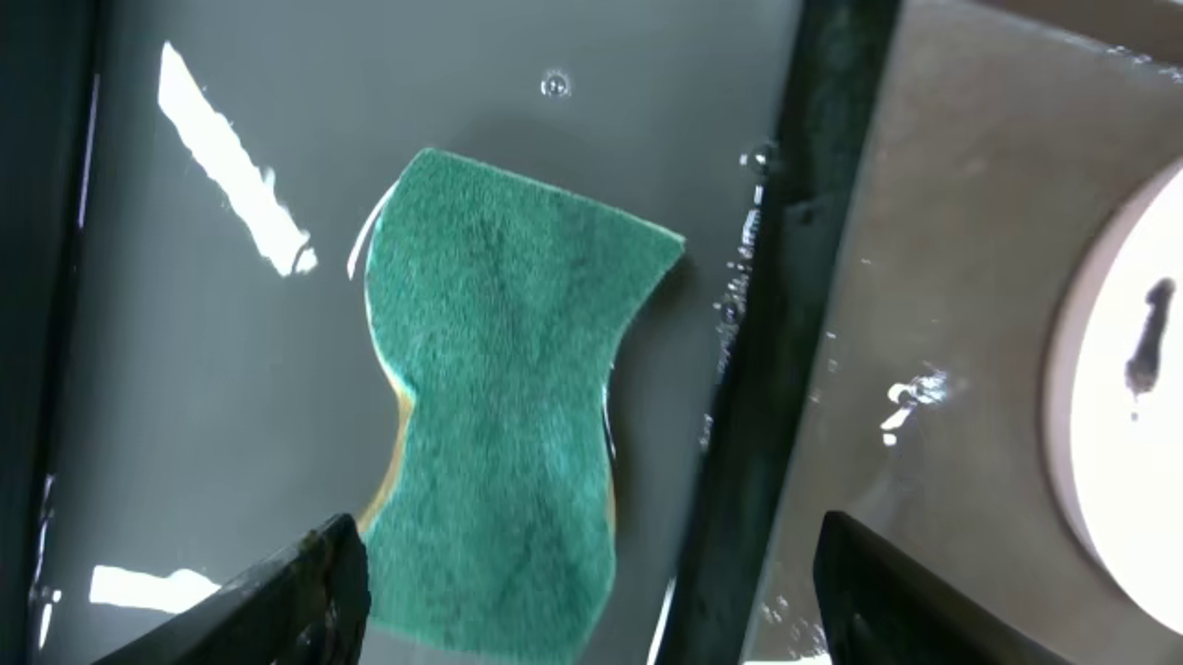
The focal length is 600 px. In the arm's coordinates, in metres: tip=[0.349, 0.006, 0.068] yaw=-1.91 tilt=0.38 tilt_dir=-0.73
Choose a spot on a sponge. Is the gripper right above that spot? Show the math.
Sponge: pixel (509, 386)
Going straight down, the gripper lands at: (558, 452)
Gap right in the picture ≈ -0.012 m
Gap up in the picture ≈ 0.016 m
Picture right, in the arm's axes = (cos(yaw), sin(yaw)) = (cos(-1.91), sin(-1.91)) = (-0.333, -0.943)
Picture up, in the arm's axes = (-sin(yaw), cos(yaw)) = (0.943, -0.333)
Move = gap right × picture right + gap up × picture up = -0.012 × (-0.333, -0.943) + 0.016 × (0.943, -0.333) = (0.019, 0.006) m
Goal = tip + move = (0.349, 0.006) + (0.019, 0.006) = (0.368, 0.012) m
Distance to move = √(0.019² + 0.006²) = 0.01992 m
Lined up (within 0.02 m)? 0.01992 < 0.02, so yes
